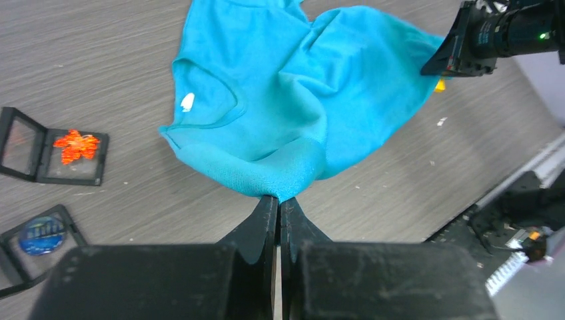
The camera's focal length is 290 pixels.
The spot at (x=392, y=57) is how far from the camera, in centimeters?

Maybe 50.0 cm.

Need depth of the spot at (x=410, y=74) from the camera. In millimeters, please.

About 499 mm from the camera.

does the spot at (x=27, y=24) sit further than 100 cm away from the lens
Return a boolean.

false

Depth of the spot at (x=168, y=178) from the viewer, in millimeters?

The depth is 389 mm.

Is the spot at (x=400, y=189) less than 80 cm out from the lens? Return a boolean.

true

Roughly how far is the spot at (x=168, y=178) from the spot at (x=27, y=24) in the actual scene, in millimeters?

It's about 289 mm.

